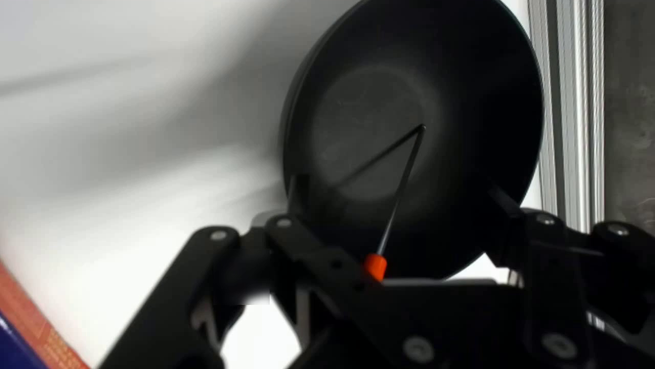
> How far back from the lens is the spot at (x=574, y=58)? (in inches) Format: JSON
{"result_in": 12.3}
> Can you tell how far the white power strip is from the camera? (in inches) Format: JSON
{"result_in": null}
> Can the camera see the shaft right now? Format: JSON
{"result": true}
